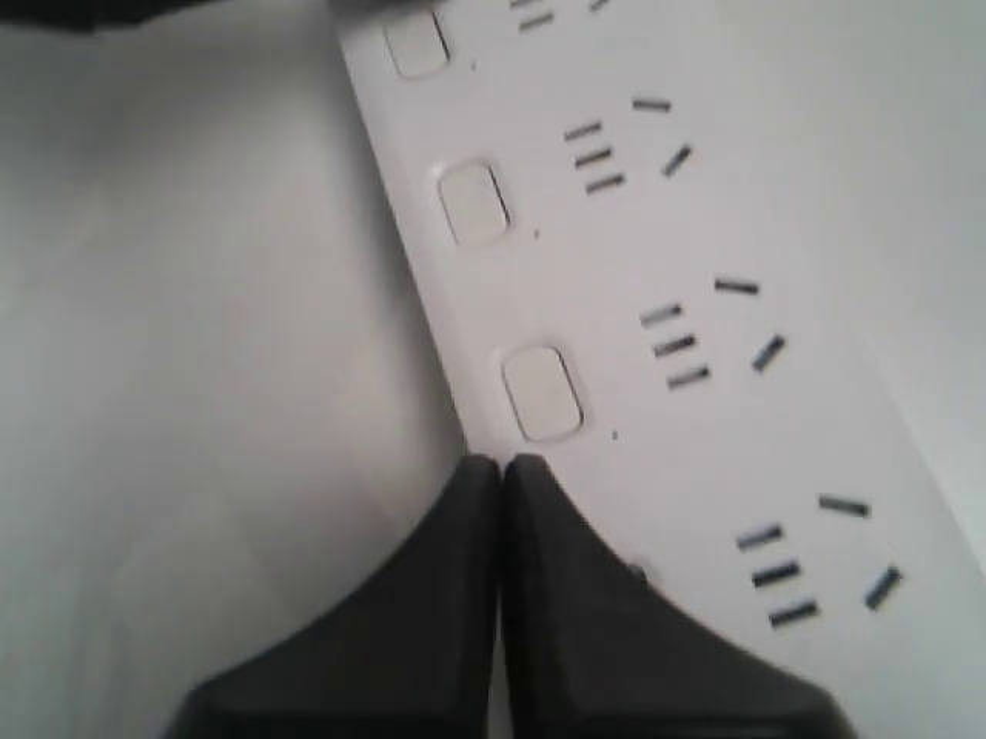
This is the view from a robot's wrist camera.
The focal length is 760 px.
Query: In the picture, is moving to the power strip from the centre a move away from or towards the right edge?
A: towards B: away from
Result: A
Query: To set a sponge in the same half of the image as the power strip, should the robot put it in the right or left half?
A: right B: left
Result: A
